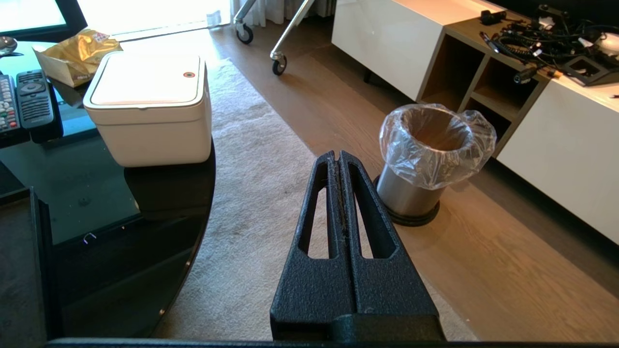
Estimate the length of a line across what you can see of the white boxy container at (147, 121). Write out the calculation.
Real span: about 16.8 cm
Edge pixels: (147, 55), (147, 166)
Apparent span = 166 - 55 = 111 px
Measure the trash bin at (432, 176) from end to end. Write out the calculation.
Real span: about 35.9 cm
Edge pixels: (428, 221), (441, 105)
Apparent span = sqrt((441 - 428)^2 + (221 - 105)^2) = 117 px
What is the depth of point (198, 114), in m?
0.430
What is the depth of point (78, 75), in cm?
61.6
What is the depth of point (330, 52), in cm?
175.4
